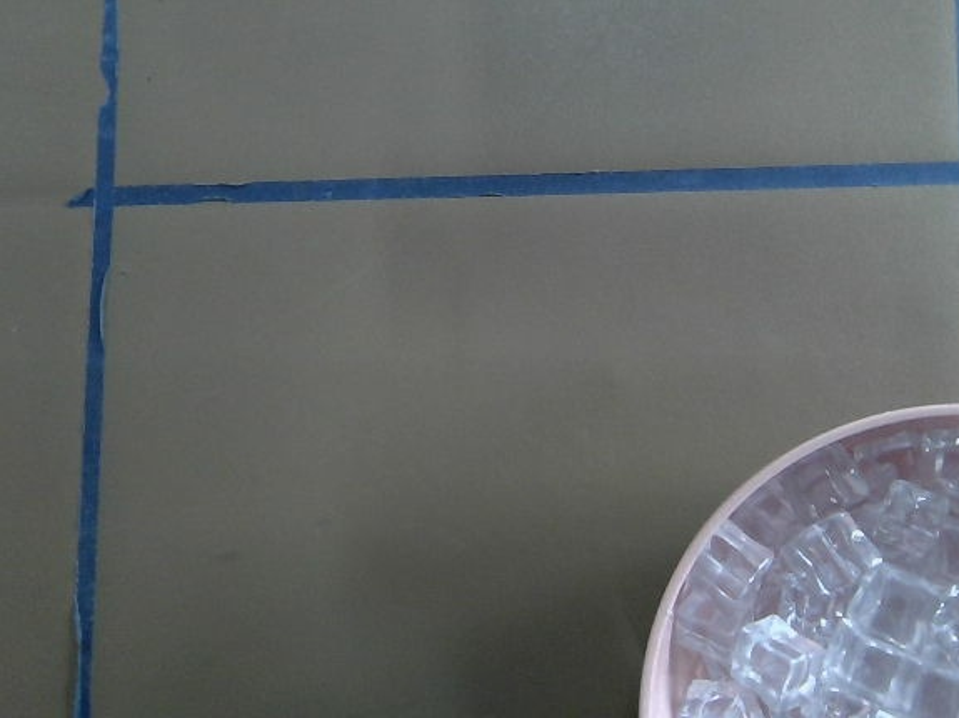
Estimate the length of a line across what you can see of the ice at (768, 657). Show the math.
Physical size ≈ 3.0 cm
Edges: (739, 637), (812, 689)
Size in the image = √((812 - 739)² + (689 - 637)²) = 90 px
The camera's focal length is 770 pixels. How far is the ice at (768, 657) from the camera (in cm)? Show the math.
Distance = focal length · physical size / size in the image = 770 · 3.0 / 90 = 25.7 cm
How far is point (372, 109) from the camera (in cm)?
36.8
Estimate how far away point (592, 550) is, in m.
0.342
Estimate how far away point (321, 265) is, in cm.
36.5
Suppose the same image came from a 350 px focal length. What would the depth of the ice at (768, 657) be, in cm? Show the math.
Distance = focal length · physical size / size in the image = 350 · 3.0 / 90 = 11.7 cm
